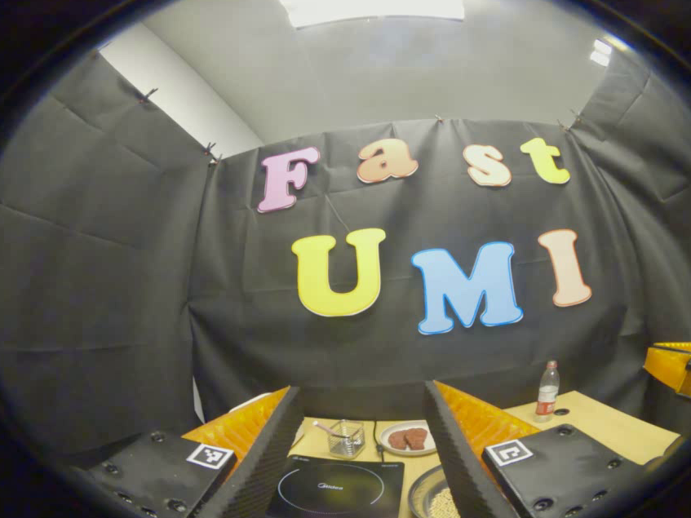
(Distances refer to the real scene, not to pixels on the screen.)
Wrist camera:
Question: Based on this photo, what's the distance between the spot at (504,205) and the spot at (253,410)?
Answer: Around 104.9 cm.

Question: I'm checking: the spot at (504,205) further than 50 cm from the camera?
Answer: Yep.

Question: Estimate the true distance between the spot at (146,215) and the spot at (232,172).
Answer: Around 56.6 cm.

Question: In terms of distance to the camera, which is greater: the spot at (290,335) or the spot at (216,443)?
Answer: The spot at (290,335).

Question: which one closer to camera, the spot at (253,410) or the spot at (269,325)?
Answer: The spot at (253,410).

Question: Which is at a greater distance from the camera, the spot at (232,172) or the spot at (146,215)?
Answer: The spot at (232,172).

Question: how far is it the spot at (269,325) to the spot at (290,335)
Answer: Around 9.9 cm.

